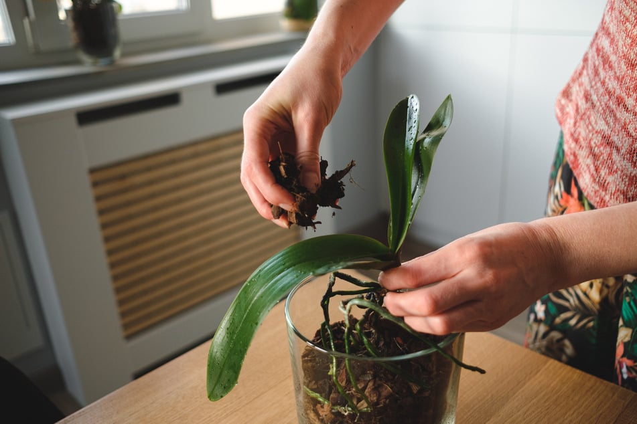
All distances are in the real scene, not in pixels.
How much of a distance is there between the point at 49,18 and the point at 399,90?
1.50 m

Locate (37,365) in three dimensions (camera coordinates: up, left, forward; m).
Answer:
(-0.51, 0.92, 1.84)

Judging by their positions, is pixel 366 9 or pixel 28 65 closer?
pixel 366 9

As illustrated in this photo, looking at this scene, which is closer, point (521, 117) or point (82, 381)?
point (82, 381)

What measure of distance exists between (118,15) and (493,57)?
1446 mm

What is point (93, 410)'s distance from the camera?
734 millimetres

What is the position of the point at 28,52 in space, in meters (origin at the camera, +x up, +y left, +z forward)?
(0.52, 0.95, 1.82)

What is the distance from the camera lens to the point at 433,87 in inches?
98.3

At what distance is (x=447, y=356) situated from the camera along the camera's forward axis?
544mm

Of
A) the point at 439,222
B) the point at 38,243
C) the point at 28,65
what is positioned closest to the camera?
the point at 38,243

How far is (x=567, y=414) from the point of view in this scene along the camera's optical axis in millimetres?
700

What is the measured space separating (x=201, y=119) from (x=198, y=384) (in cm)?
120

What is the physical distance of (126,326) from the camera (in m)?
1.82

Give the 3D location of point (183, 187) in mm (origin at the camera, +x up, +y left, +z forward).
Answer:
(80, 445, 1837)

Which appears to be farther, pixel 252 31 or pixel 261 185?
pixel 252 31

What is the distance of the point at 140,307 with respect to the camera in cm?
183

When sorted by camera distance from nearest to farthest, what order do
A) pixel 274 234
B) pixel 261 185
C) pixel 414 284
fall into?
pixel 414 284, pixel 261 185, pixel 274 234

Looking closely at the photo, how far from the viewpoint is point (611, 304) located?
2.85 ft

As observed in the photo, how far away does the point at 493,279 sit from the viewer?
0.55 meters

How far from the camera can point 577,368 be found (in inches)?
36.3

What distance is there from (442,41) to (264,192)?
1977 mm

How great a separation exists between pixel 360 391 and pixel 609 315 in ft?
1.78

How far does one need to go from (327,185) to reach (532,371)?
402mm
